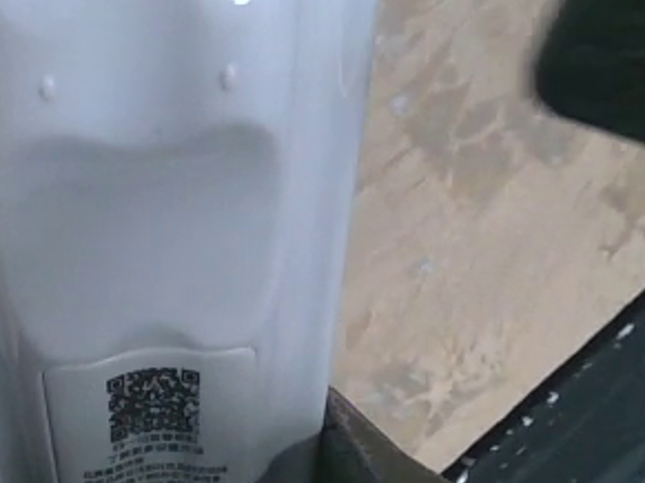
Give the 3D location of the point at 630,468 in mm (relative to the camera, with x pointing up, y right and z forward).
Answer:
(-89, 120, 356)

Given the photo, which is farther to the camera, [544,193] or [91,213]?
[544,193]

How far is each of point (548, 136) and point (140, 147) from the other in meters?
0.254

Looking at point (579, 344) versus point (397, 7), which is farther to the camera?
point (579, 344)

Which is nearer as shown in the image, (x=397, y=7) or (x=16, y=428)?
(x=16, y=428)

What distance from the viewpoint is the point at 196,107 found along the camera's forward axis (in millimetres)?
78

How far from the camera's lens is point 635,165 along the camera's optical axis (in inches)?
13.43

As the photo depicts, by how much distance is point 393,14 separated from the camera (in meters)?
0.268

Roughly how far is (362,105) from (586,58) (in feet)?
0.073

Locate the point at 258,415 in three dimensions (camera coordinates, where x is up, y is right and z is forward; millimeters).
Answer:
(-21, -8, 104)

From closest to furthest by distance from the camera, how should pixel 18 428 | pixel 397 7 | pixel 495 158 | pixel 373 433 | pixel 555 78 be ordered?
pixel 555 78
pixel 18 428
pixel 373 433
pixel 397 7
pixel 495 158

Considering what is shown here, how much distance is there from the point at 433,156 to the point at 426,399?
82mm

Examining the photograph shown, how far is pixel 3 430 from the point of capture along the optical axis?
0.323 feet

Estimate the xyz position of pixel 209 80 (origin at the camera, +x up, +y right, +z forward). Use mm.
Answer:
(14, -10, 76)

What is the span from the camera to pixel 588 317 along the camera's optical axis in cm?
34.0

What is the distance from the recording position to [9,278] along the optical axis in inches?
3.34

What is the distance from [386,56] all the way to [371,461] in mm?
183

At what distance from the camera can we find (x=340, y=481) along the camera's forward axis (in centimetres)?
11.1

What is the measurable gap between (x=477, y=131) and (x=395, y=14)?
1.99 inches

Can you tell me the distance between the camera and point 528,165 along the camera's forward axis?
1.017 feet

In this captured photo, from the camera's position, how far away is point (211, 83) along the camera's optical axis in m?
0.077

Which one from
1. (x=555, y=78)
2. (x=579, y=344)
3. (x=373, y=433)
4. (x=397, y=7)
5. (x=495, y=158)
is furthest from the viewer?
(x=579, y=344)

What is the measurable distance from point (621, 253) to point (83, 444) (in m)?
0.283
